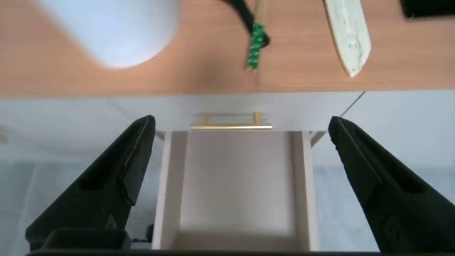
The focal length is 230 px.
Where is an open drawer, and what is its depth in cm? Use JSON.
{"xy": [234, 192], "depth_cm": 62.8}
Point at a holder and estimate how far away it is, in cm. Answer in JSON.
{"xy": [121, 28], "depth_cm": 23.9}
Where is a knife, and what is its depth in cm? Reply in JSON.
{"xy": [350, 35], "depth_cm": 29.4}
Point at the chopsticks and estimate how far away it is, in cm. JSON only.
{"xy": [254, 38], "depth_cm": 29.9}
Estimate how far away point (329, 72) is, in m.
0.292
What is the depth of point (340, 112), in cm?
36.4
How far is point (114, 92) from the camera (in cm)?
31.2
